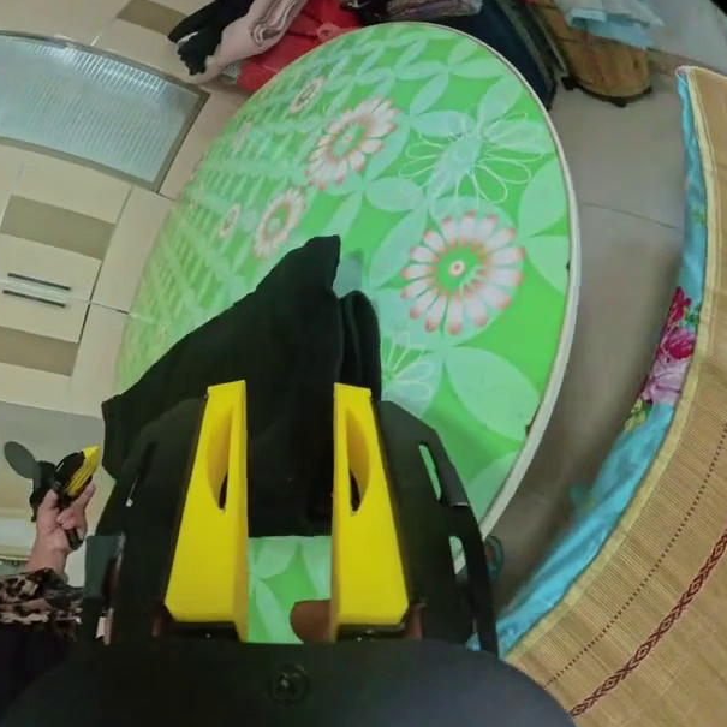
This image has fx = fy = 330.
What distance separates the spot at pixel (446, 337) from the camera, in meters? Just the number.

0.178

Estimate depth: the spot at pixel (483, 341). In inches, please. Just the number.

6.4

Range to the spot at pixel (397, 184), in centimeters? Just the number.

23.8

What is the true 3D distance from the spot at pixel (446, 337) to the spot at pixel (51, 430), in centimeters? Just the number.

242.2

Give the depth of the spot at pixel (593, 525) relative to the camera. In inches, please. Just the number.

11.8

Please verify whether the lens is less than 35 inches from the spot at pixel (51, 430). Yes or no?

No

